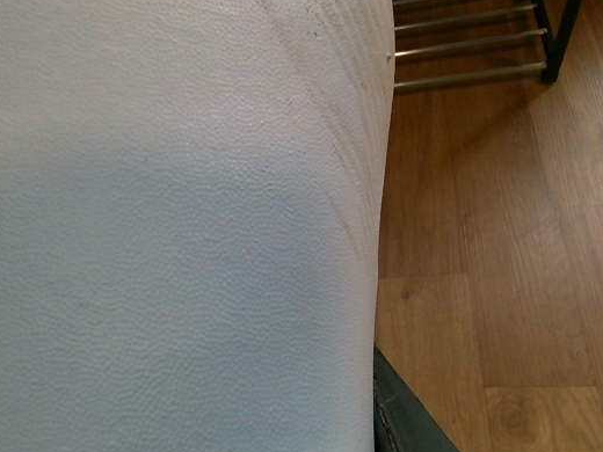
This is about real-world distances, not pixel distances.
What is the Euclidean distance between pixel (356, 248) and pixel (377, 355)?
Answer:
2.1 cm.
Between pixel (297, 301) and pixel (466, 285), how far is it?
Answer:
49.6 cm.
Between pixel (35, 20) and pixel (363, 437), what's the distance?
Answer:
7.3 cm.
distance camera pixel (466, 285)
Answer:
51.9 cm.
